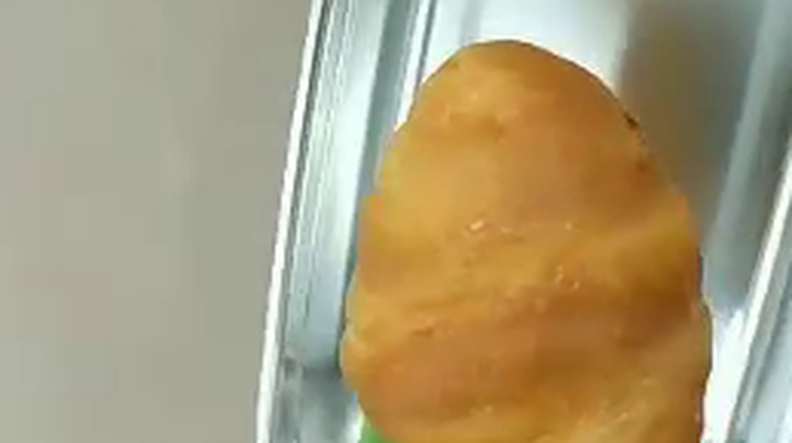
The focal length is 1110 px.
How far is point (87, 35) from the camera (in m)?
0.300
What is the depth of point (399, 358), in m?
0.110
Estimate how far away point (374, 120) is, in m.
0.266
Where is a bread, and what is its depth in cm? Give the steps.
Pixel: (530, 319)
Edges: (383, 436), (698, 436)
Span in pixels = 698 - 383 = 315 px
Real span: about 3.3 cm
Depth = focal length * real span / span in pixels = 1110 * 3.3 / 315 = 11.6 cm
